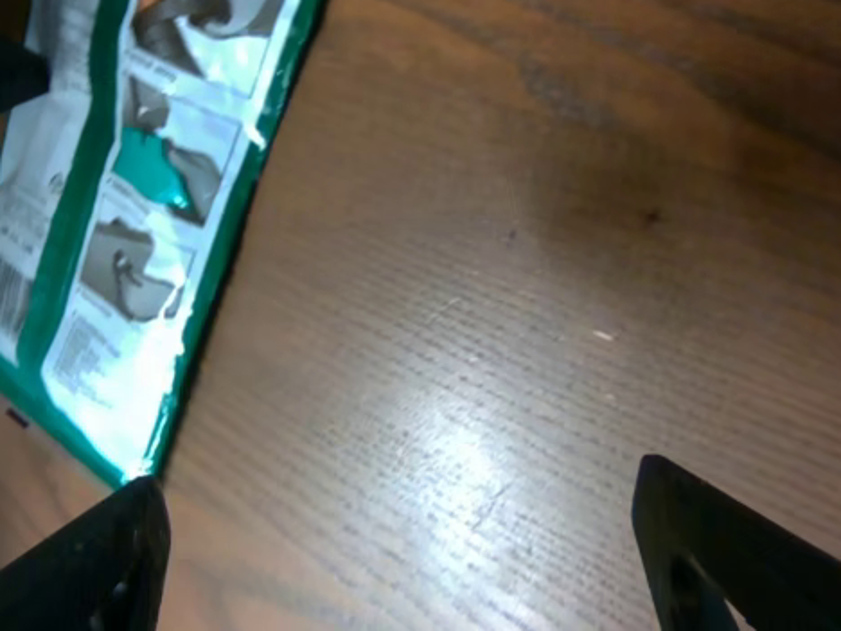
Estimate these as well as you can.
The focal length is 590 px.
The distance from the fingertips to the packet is 17.1 cm.
